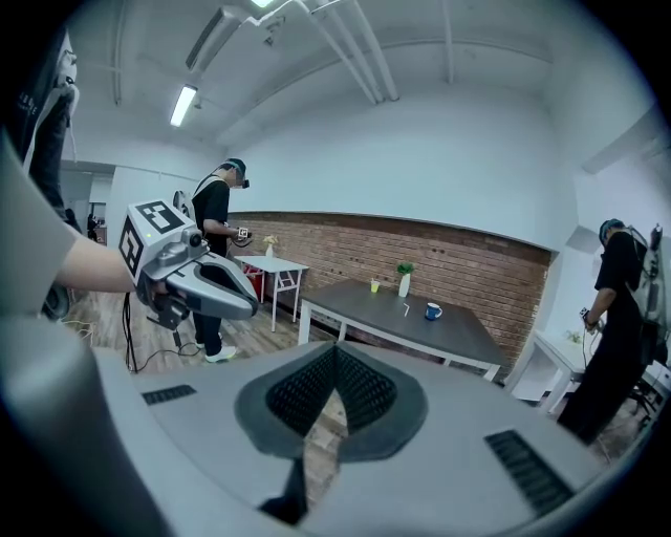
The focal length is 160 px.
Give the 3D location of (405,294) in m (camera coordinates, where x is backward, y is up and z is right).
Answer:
(-1.285, -0.244, 0.597)

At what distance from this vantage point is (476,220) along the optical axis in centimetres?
98.1

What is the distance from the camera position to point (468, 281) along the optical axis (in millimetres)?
1138

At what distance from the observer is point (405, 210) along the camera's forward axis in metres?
1.267

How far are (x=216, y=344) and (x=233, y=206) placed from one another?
9.095 feet

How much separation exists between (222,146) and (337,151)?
3.648 m

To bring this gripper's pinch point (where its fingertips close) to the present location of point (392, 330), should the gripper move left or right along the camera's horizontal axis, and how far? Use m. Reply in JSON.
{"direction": "right", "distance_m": 0.290}

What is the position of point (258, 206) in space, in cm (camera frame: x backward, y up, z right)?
(-231.2, 96.3, -124.5)

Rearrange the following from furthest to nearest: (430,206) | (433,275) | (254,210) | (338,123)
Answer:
(254,210)
(338,123)
(433,275)
(430,206)

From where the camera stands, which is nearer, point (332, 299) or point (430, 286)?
point (332, 299)

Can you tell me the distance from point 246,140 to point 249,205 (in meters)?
1.653

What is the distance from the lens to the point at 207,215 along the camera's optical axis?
86.3 centimetres

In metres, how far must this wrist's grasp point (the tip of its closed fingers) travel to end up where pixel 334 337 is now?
1.878

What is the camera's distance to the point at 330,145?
1595 millimetres

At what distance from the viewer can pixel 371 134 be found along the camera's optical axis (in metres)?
1.349

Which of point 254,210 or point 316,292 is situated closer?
point 316,292

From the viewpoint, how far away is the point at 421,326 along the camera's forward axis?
791 millimetres

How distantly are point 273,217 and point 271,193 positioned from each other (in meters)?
0.371

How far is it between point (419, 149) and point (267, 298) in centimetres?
270.1

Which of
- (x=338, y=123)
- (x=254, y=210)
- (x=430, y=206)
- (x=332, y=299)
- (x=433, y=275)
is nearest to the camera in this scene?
(x=332, y=299)

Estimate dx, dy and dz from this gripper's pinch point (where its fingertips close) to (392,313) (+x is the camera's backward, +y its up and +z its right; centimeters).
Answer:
(-82.8, -24.2, 36.2)

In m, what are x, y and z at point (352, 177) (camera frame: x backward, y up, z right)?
(-1.490, 0.901, 0.174)

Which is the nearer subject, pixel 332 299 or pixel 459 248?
pixel 332 299

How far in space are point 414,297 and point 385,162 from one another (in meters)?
1.289

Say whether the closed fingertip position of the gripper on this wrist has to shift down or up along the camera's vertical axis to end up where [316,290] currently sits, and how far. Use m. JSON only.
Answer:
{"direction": "down", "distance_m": 0.128}

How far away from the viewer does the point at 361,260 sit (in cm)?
163.8

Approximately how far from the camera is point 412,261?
138.2 cm
